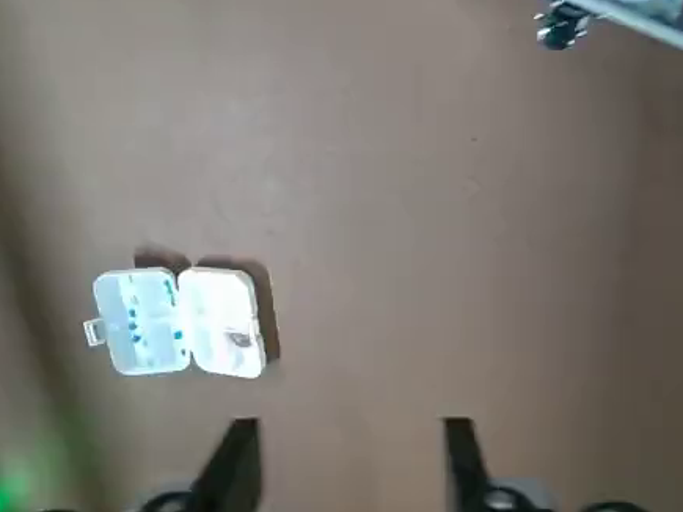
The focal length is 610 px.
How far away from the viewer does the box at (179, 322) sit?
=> It's about 60.0 cm away.
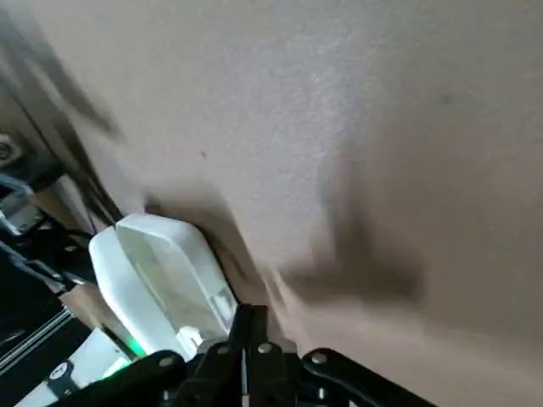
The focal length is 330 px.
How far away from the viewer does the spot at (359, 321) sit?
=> It's about 13.8 cm away.
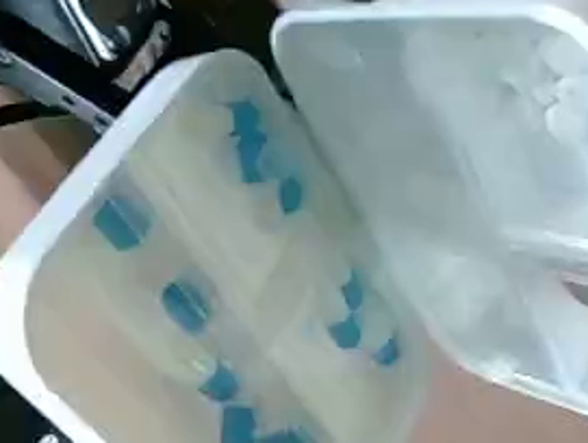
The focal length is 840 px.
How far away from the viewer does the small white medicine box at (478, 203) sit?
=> It's about 15.8 cm away.
